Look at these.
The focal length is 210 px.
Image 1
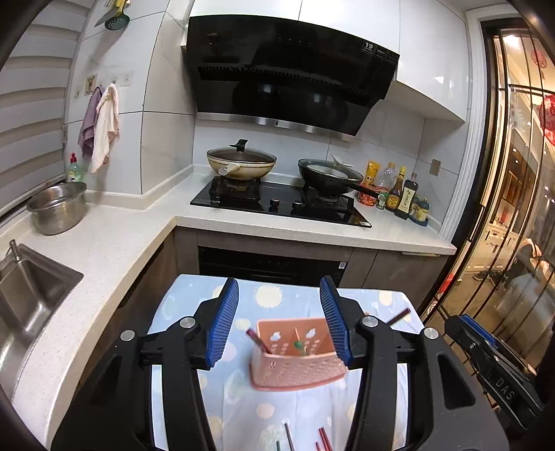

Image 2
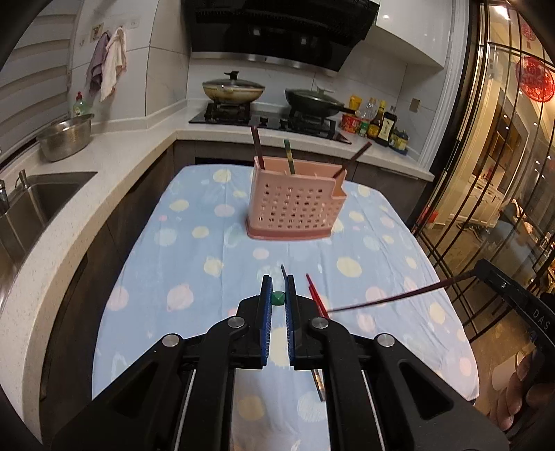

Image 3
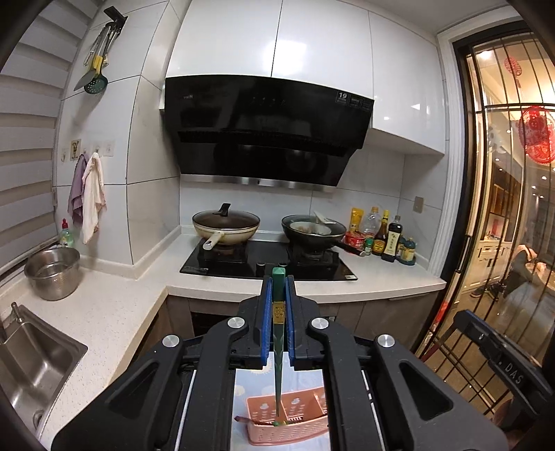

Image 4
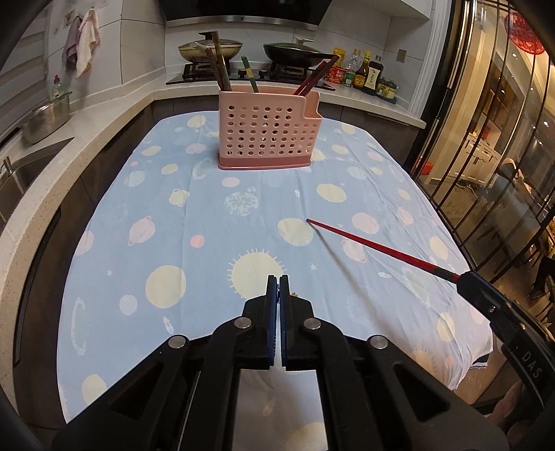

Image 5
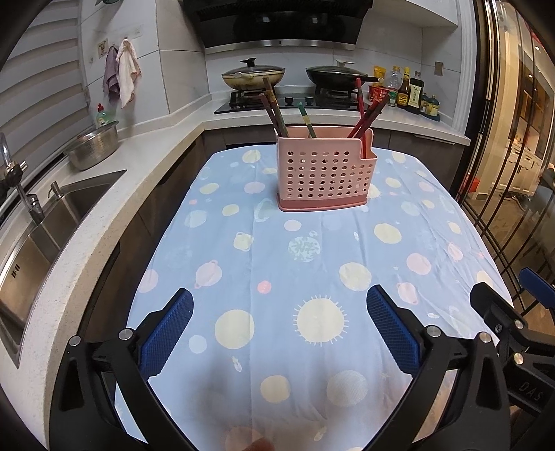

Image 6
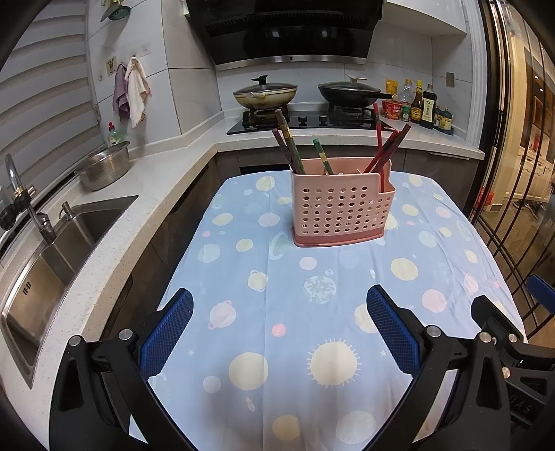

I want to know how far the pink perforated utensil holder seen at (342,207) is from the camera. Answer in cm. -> From the lens, the pink perforated utensil holder seen at (342,207) is about 33.4cm away.
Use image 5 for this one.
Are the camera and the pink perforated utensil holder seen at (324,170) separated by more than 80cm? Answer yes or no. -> No.
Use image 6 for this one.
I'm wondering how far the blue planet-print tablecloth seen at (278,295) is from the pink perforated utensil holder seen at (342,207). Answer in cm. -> The estimated distance from the blue planet-print tablecloth seen at (278,295) to the pink perforated utensil holder seen at (342,207) is 17.1cm.
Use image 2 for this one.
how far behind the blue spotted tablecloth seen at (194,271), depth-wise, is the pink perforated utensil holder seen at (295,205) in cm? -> Relative to the camera, the pink perforated utensil holder seen at (295,205) is deeper than the blue spotted tablecloth seen at (194,271) by 5.3cm.
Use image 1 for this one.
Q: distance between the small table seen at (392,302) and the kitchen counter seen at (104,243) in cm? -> As the crow flies, the small table seen at (392,302) to the kitchen counter seen at (104,243) is 84.8cm.
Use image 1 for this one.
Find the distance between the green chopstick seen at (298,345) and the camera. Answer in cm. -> The green chopstick seen at (298,345) sits 30.2cm from the camera.
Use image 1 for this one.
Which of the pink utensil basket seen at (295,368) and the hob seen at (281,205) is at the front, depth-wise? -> Out of the pink utensil basket seen at (295,368) and the hob seen at (281,205), closest to the camera is the pink utensil basket.
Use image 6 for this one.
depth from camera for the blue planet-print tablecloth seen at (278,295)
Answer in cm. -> From the lens, the blue planet-print tablecloth seen at (278,295) is about 31.1cm away.
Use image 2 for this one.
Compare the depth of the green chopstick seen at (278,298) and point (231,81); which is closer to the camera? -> Comparing how far the green chopstick seen at (278,298) and point (231,81) are from the camera, the nearer is the green chopstick seen at (278,298).
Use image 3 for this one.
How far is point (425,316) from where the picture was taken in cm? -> By my estimate, point (425,316) is 91.1cm from the camera.
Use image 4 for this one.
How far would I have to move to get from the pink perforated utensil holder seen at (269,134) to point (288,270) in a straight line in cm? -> The distance of the pink perforated utensil holder seen at (269,134) from point (288,270) is about 22.7cm.
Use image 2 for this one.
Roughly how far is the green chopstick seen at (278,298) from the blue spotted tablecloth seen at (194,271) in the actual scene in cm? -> The estimated distance from the blue spotted tablecloth seen at (194,271) to the green chopstick seen at (278,298) is 24.7cm.
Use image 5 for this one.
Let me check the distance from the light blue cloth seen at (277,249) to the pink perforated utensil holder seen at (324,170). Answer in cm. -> The distance of the light blue cloth seen at (277,249) from the pink perforated utensil holder seen at (324,170) is about 15.2cm.
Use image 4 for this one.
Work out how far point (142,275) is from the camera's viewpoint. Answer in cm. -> The camera sees point (142,275) at a depth of 21.0cm.
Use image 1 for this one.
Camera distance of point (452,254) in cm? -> Point (452,254) lies at roughly 82.9cm from the camera.
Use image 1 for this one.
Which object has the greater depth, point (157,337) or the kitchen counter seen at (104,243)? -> Ranking point (157,337) and the kitchen counter seen at (104,243) by depth, the farther comes out as the kitchen counter seen at (104,243).
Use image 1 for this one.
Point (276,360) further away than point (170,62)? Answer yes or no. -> No.
